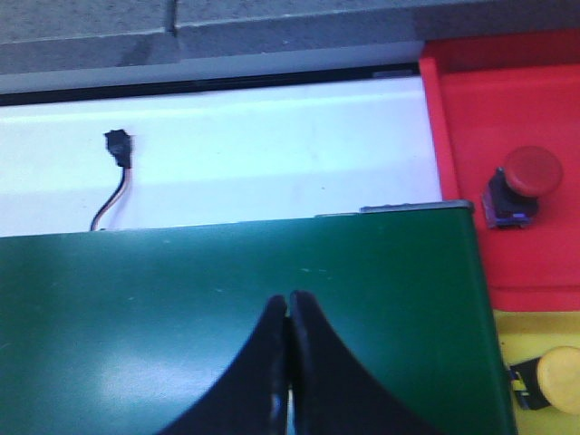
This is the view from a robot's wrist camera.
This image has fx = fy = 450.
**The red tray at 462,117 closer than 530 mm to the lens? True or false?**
True

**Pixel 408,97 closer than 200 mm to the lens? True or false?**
False

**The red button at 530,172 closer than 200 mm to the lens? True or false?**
False

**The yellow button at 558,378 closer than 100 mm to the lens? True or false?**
False

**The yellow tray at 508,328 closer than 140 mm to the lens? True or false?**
False

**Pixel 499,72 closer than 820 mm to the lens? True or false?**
True

